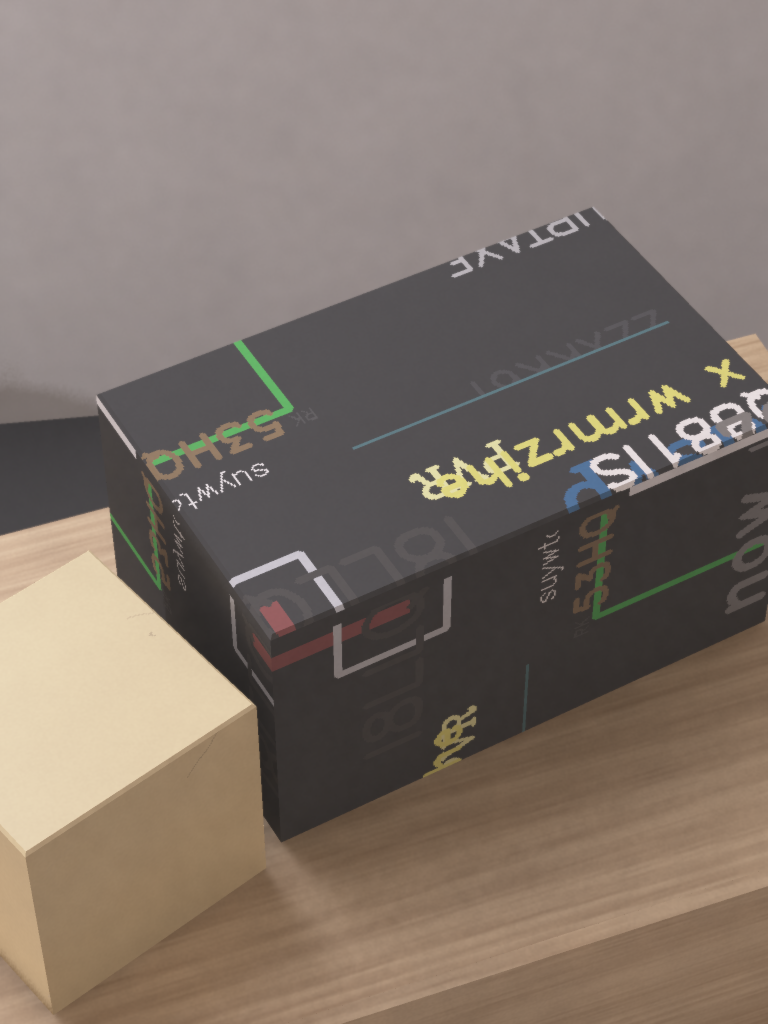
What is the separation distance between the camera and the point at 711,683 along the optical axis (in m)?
0.569

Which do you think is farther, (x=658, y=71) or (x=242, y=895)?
(x=658, y=71)

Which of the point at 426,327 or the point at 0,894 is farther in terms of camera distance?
the point at 426,327

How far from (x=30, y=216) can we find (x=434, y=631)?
521 millimetres

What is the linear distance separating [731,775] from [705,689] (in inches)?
0.97

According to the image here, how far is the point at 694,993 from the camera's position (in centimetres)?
55.2

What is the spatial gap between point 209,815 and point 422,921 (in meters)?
0.053

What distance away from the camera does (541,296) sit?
0.558m

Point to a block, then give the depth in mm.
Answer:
(113, 781), 481 mm

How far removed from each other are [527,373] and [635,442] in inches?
1.19

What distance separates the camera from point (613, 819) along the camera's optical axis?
54.3 centimetres

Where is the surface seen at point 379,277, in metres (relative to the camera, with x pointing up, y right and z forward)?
(0.097, -0.002, 1.040)

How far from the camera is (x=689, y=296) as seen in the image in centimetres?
106.9

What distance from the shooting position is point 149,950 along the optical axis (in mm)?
520

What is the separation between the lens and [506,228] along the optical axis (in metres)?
1.030

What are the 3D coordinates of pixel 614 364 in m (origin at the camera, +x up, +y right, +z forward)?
(0.032, 0.050, 0.543)

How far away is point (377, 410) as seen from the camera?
1.750 ft

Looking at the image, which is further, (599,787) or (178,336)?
(178,336)
